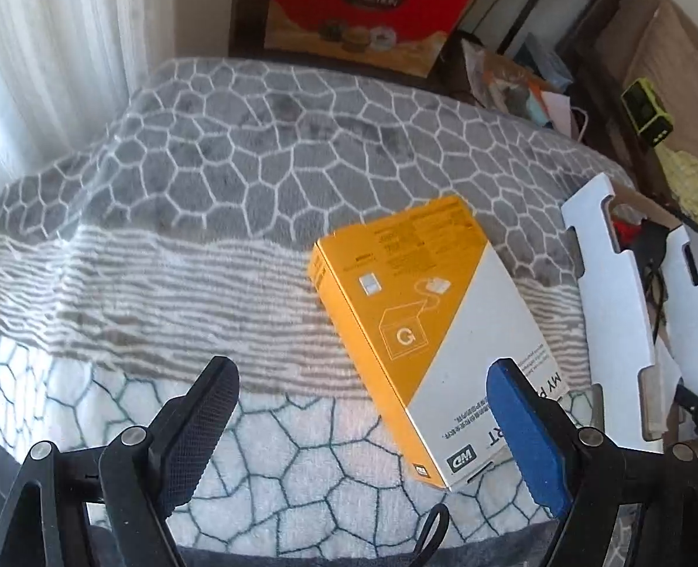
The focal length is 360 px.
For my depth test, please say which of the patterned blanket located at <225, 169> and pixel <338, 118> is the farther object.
pixel <338, 118>
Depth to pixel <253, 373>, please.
188 mm
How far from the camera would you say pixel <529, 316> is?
195 mm
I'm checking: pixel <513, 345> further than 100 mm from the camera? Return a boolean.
true
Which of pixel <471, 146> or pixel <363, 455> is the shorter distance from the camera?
pixel <363, 455>
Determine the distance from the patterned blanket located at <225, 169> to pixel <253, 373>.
137 mm
